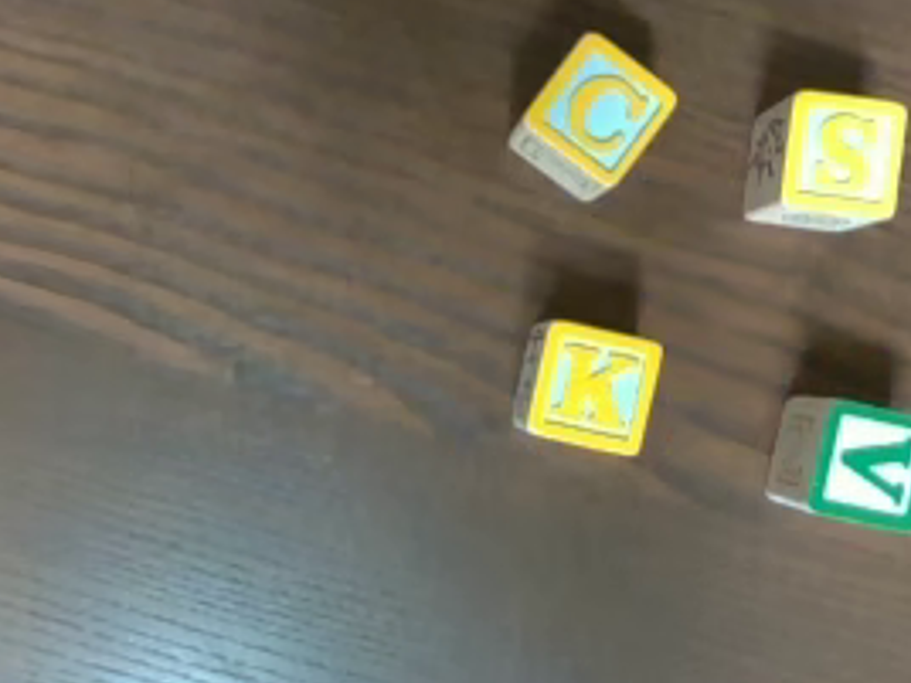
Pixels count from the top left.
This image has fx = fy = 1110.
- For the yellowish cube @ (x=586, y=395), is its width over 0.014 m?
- yes
